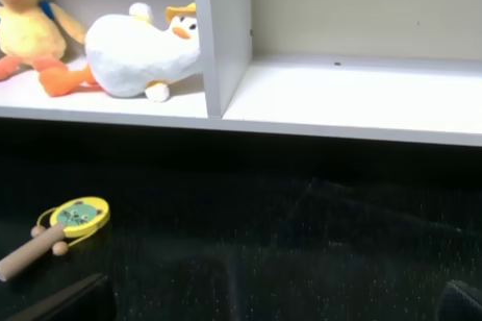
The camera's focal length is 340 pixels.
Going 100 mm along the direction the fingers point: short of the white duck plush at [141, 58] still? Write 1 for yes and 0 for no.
1
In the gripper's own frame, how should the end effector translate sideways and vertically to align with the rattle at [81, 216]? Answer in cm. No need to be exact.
It's 19 cm left and 11 cm down.
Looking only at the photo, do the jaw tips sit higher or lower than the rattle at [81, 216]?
The jaw tips are lower in the photo.
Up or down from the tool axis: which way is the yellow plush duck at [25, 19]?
Shift up.
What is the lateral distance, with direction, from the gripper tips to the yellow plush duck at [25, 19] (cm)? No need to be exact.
Looks like 28 cm left.
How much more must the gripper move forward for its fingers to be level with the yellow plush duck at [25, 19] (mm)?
Still 334 mm.
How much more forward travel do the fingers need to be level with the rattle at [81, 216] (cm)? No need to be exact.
19 cm more.
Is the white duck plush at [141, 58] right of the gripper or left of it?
The white duck plush at [141, 58]? left.
